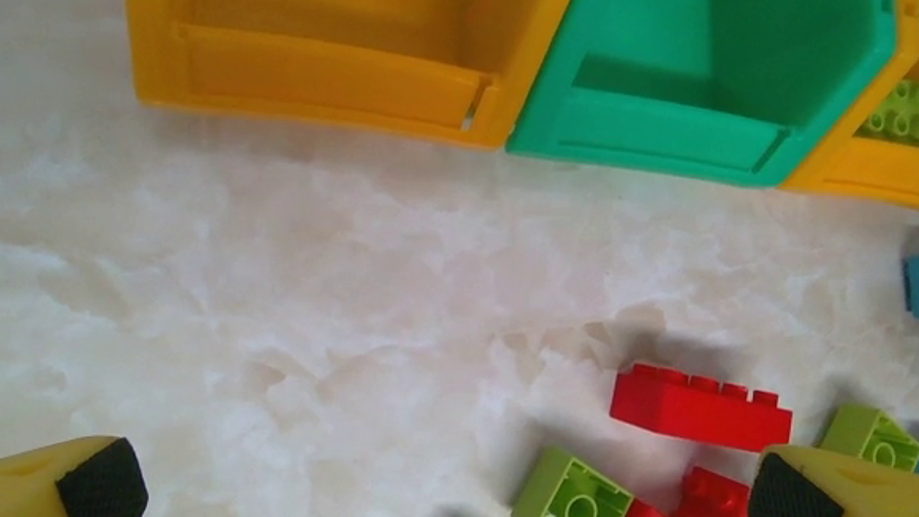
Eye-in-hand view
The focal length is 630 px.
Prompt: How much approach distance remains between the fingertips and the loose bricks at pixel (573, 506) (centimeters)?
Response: 9.9 cm.

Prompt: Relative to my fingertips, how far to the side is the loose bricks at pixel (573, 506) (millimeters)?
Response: Right by 49 mm.

